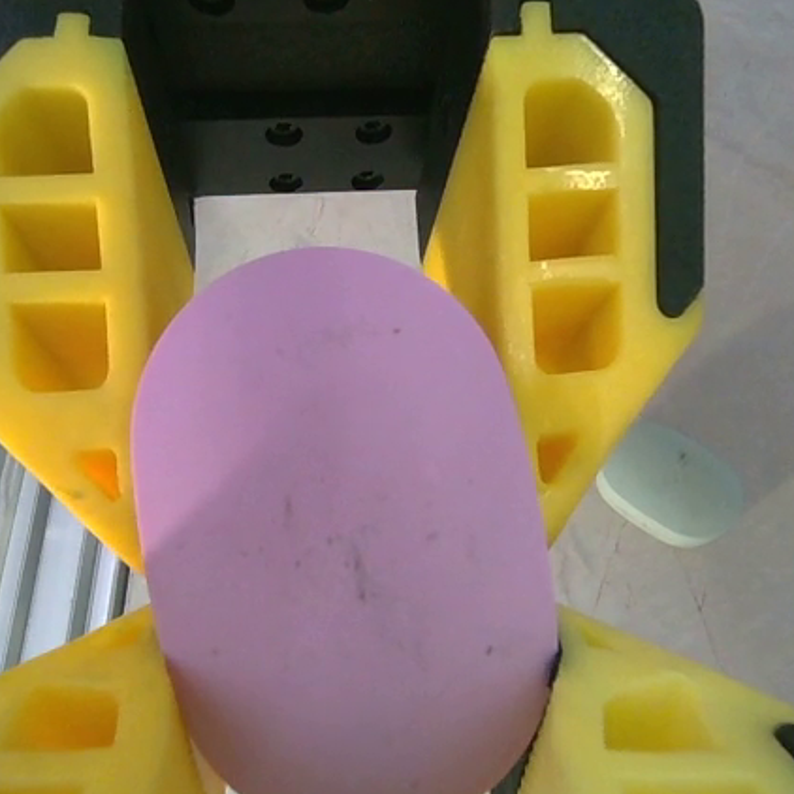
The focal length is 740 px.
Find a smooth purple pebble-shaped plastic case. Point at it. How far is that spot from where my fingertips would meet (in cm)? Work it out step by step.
Where the fingertips would meet: at (358, 652), depth ≈ 9.3 cm
Smooth purple pebble-shaped plastic case: at (341, 525), depth ≈ 7.1 cm
Forward = object depth − fingertip depth = 7.1 − 9.3 = -2.2 cm
Right of the fingertips ≈ -0.2 cm
Down from the fingertips ≈ -2.0 cm
Distance = √(forward² + right² + down²) = √((-2.2)² + (-0.2)² + (-2.0)²) = 3.0 cm
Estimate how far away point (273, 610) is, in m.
0.070
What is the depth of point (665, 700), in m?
0.067
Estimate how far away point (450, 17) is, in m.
0.109
